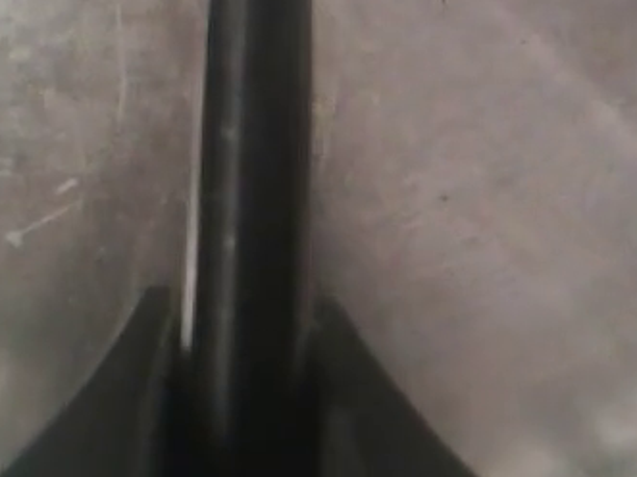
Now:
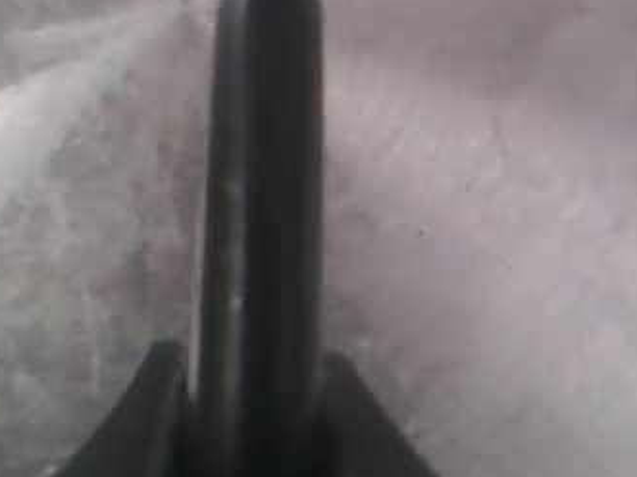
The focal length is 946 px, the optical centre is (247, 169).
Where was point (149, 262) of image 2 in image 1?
[182, 0]
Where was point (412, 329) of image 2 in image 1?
[424, 89]
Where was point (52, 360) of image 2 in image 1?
[82, 81]
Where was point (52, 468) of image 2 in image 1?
[73, 182]
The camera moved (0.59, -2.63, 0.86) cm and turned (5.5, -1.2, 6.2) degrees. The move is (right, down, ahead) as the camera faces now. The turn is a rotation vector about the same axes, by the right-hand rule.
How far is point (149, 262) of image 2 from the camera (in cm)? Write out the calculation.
Same point in image 1: (182, 0)
Lens distortion: small
Corrected for the turn = (182, 0) rotated by (-5.5, 1.2, -6.2) degrees = (190, 99)
Disparity in y = 99 - 262 = -163 px
Pixels from centre = 99 - 169 = -70 px
Depth = (focal length * move down - pixels from centre * move ahead) / disparity = (946 * (-2.63) - (-70) * 0.86) / (-163) = (-2487.98 - (-60.2)) / (-163) = -2427.78 / (-163) = 14.9 cm
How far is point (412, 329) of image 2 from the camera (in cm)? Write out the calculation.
Same point in image 1: (424, 89)
Lens distortion: small
Corrected for the turn = (424, 89) rotated by (-5.5, 1.2, -6.2) degrees = (439, 160)
Disparity in y = 160 - 329 = -169 px
Pixels from centre = 160 - 169 = -9 px
Depth = (focal length * move down - pixels from centre * move ahead) / disparity = (946 * (-2.63) - (-9) * 0.86) / (-169) = (-2487.98 - (-7.74)) / (-169) = -2480.24 / (-169) = 14.7 cm
